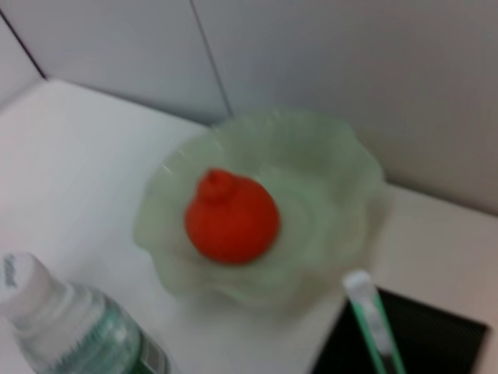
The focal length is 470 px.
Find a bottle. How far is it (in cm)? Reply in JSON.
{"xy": [55, 326], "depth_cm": 25.8}
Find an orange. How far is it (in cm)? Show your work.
Position in the image: (232, 216)
Edges: (191, 200), (274, 239)
Apparent size = sqrt((274 - 191)^2 + (239 - 200)^2) = 92 px
Physical size ≈ 7.9 cm
Distance from the camera = focal length * physical size / apparent size = 470 * 7.9 / 92 = 40.4 cm
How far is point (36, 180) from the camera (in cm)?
58.5
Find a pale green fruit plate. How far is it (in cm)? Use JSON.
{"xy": [327, 180], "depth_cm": 44.8}
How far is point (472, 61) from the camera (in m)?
0.32
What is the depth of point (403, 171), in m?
0.44
